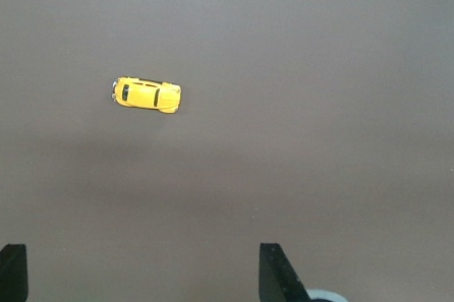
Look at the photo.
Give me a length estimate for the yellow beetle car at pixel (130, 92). I make the yellow beetle car at pixel (130, 92) about 108mm.
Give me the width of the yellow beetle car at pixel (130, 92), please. Approximately 45mm.
